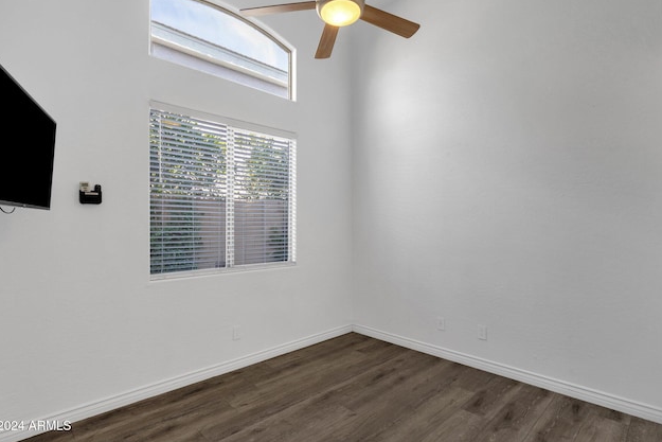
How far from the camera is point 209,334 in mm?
2986

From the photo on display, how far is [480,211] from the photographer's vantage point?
10.3ft

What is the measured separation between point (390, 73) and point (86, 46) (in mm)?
2817

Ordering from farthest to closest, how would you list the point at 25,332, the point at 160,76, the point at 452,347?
the point at 452,347 → the point at 160,76 → the point at 25,332

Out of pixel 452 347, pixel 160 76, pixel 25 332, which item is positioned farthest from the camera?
pixel 452 347

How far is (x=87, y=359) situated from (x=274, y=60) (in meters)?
3.11

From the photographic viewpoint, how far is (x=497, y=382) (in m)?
2.89

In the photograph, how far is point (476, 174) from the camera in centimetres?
316

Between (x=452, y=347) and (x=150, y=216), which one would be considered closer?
(x=150, y=216)

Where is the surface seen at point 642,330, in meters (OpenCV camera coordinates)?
(2.16, 0.76, 2.37)

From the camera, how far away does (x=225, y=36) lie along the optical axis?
326cm

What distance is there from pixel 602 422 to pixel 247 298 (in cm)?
286

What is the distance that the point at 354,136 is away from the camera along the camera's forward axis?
4252 mm

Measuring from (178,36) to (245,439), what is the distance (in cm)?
313

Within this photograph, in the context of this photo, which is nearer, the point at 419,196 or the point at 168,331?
the point at 168,331

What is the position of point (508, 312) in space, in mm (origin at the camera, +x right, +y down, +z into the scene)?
(1547, 791, 2977)

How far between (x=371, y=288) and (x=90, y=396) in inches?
109

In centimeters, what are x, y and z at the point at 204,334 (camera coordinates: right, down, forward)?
(-108, 97, 296)

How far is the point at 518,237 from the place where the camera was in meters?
2.92

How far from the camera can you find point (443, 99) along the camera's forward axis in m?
3.39

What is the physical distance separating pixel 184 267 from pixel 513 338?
288 centimetres

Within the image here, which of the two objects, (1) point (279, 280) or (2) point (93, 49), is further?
(1) point (279, 280)

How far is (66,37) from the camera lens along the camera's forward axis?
229 cm
